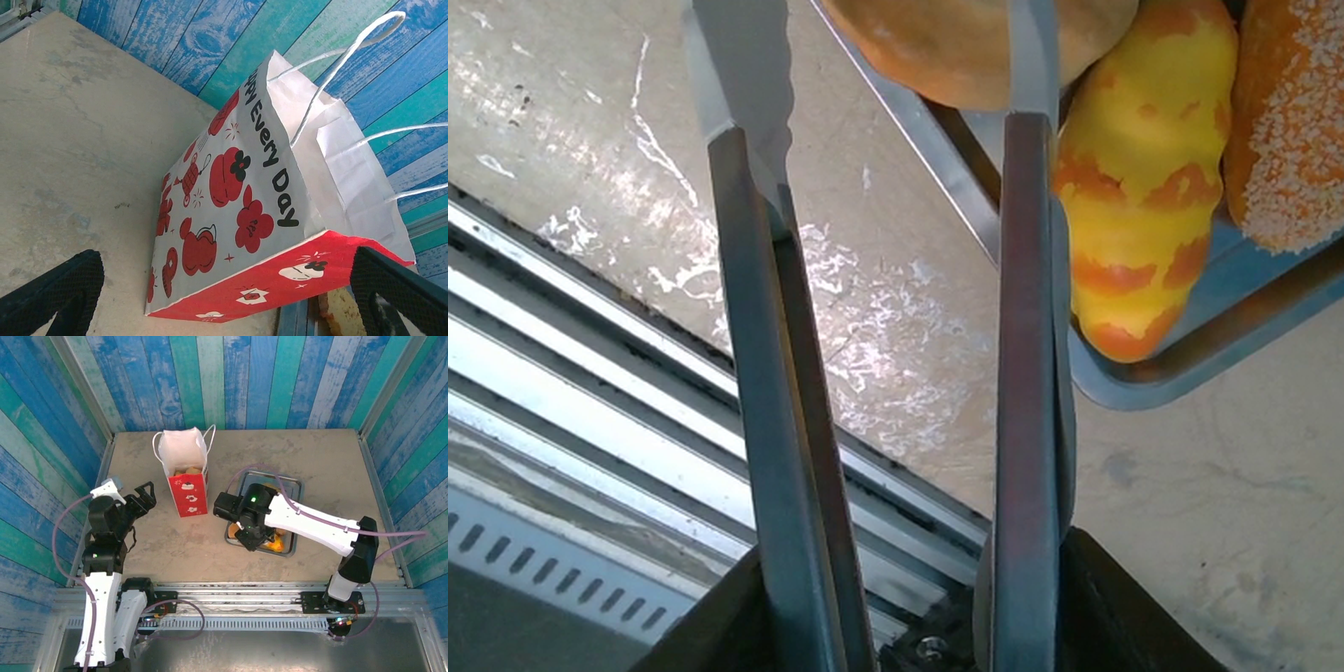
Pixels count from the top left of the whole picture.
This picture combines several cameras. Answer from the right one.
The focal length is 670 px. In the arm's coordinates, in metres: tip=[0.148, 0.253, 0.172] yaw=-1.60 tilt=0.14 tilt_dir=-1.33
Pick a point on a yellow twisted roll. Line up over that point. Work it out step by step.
Yellow twisted roll: at (1144, 190)
Spot straight below the gripper: (866, 231)
Gap right in the picture ~ 0.087 m
Gap up in the picture ~ 0.022 m
Picture right, in the arm's axes = (cos(yaw), sin(yaw)) = (cos(-1.60), sin(-1.60)) = (-0.029, -1.000)
Picture up, in the arm's axes = (-sin(yaw), cos(yaw)) = (1.000, -0.029)
Move = gap right * picture right + gap up * picture up = 0.087 * (-0.029, -1.000) + 0.022 * (1.000, -0.029) = (0.019, -0.088) m
Goal = tip + move = (0.148, 0.253) + (0.019, -0.088) = (0.167, 0.165) m
Distance to move = sqrt(0.019**2 + (-0.088)**2) = 0.090 m
Lined up before the move (within 0.02 m)? 0.090 >= 0.02, so no
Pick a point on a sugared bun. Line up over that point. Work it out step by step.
Sugared bun: at (1339, 87)
Spot straight below the gripper: (866, 231)
Gap right in the picture ~ 0.137 m
Gap up in the picture ~ 0.052 m
Picture right, in the arm's axes = (cos(yaw), sin(yaw)) = (cos(-1.60), sin(-1.60)) = (-0.029, -1.000)
Picture up, in the arm's axes = (-sin(yaw), cos(yaw)) = (1.000, -0.029)
Move = gap right * picture right + gap up * picture up = 0.137 * (-0.029, -1.000) + 0.052 * (1.000, -0.029) = (0.048, -0.139) m
Goal = tip + move = (0.148, 0.253) + (0.048, -0.139) = (0.196, 0.114) m
Distance to move = sqrt(0.048**2 + (-0.139)**2) = 0.147 m
Lined up before the move (within 0.02 m)? 0.147 >= 0.02, so no
